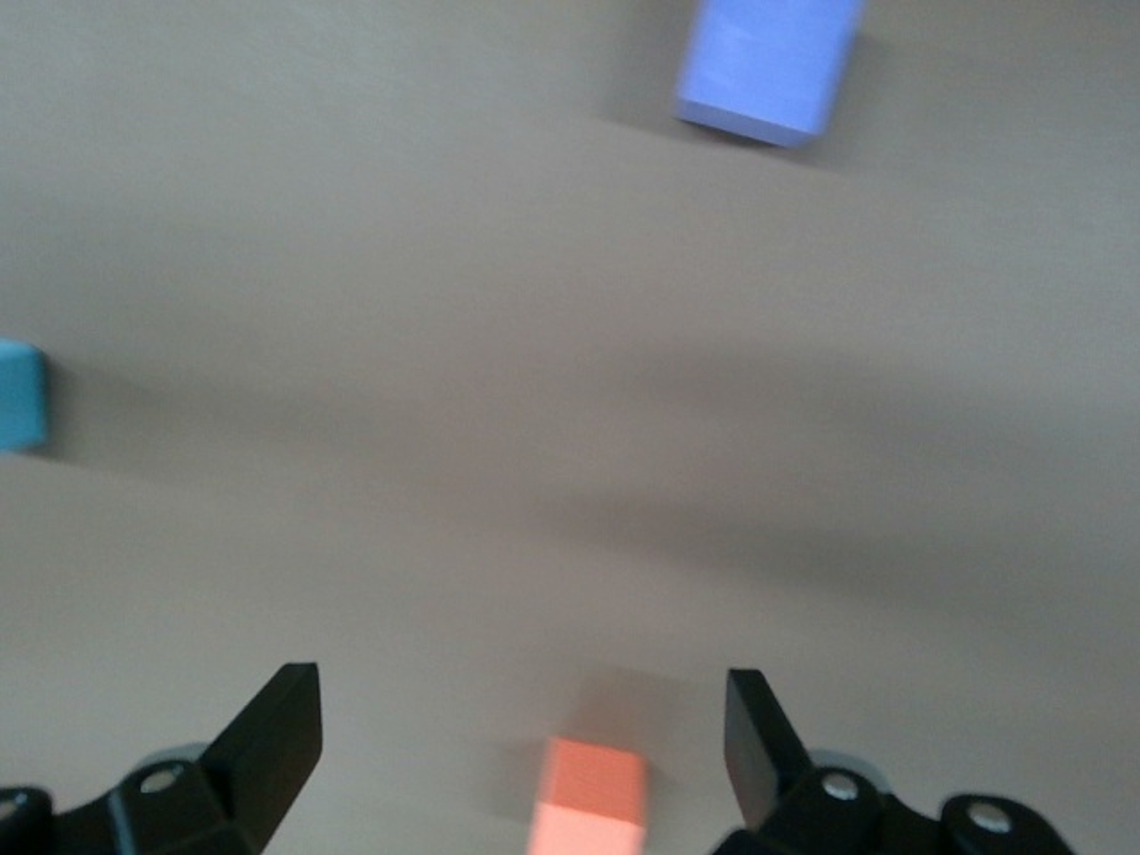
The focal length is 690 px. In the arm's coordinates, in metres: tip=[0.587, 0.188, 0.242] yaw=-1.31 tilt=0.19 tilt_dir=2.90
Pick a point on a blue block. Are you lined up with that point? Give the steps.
Blue block: pixel (22, 364)
Going straight down, the gripper lands at: (589, 416)
Error right in the image ~ -0.338 m
Error up in the image ~ 0.031 m
Image right, in the arm's axes = (cos(yaw), sin(yaw)) = (cos(-1.31), sin(-1.31)) = (0.258, -0.966)
Image up, in the arm's axes = (-sin(yaw), cos(yaw)) = (0.966, 0.258)
Move = error right * image right + error up * image up = -0.338 * (0.258, -0.966) + 0.031 * (0.966, 0.258) = (-0.057, 0.335) m
Target = tip + move = (0.587, 0.188) + (-0.057, 0.335) = (0.530, 0.523) m
Length of the move = sqrt((-0.057)**2 + 0.335**2) = 0.340 m
Lined up (within 0.02 m)? 0.340 >= 0.02, so no
